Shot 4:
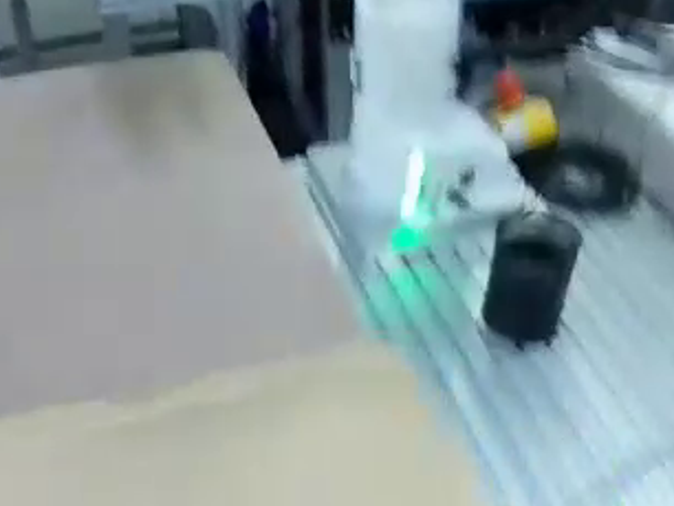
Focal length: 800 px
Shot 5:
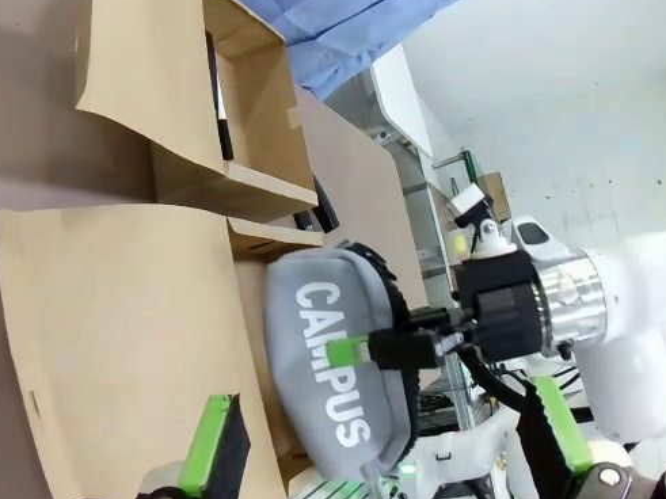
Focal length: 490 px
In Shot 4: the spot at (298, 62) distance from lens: 204.1 cm
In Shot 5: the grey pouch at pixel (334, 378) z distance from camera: 41.0 cm
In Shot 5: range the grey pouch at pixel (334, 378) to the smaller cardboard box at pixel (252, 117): 36.4 cm
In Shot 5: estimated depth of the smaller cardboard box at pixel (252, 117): 61.6 cm
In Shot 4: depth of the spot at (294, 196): 68.2 cm
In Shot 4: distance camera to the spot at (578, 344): 75.9 cm
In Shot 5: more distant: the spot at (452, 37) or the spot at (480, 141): The spot at (480, 141)
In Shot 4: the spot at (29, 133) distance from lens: 77.2 cm
